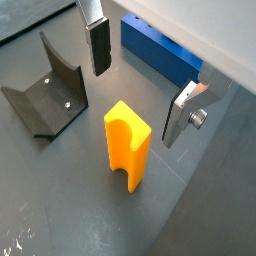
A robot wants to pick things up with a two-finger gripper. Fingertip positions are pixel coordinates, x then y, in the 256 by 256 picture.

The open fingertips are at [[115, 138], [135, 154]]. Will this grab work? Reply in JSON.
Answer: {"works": false, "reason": "too_narrow"}

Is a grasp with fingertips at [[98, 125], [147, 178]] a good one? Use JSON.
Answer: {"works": true}

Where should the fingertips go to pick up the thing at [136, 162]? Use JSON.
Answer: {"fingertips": [[100, 119], [157, 171]]}

